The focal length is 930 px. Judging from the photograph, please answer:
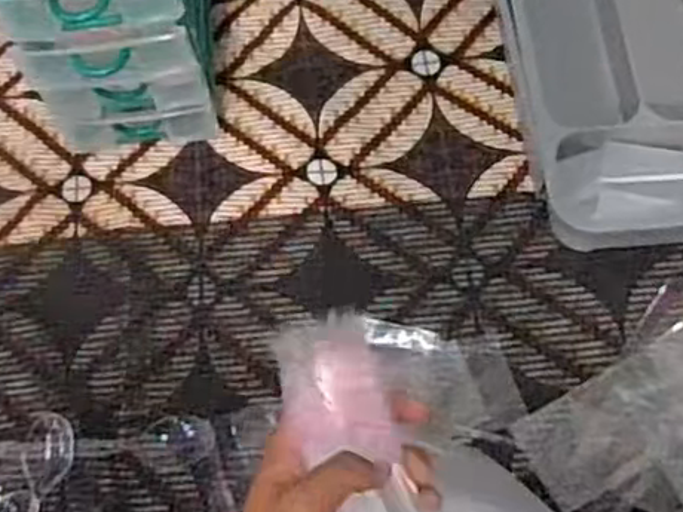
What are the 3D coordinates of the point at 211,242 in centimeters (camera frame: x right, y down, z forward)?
(-10.7, -1.2, 75.5)

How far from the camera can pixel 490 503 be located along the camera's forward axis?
2.120 feet

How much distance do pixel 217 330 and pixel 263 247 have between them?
0.260 ft

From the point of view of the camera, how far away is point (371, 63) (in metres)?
0.822

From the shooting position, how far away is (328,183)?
30.42 inches

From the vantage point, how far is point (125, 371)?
705 mm

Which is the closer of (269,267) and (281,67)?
(269,267)

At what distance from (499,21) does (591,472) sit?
0.408 metres

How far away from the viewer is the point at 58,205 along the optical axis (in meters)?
0.772

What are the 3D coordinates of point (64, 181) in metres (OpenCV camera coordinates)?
(-0.237, -0.064, 0.782)

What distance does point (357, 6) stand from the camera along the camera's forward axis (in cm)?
84.3

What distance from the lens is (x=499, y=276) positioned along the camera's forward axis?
2.410 ft

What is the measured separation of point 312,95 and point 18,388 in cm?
34.4

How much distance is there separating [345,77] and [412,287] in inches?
8.22

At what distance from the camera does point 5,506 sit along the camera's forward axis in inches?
25.77

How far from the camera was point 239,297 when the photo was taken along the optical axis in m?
0.732

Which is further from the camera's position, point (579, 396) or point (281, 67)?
point (281, 67)

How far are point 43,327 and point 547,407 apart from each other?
1.276 feet

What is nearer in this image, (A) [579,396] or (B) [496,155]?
(A) [579,396]

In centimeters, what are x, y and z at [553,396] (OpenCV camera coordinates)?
(15.2, 10.1, 68.4)

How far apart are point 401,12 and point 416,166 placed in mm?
160
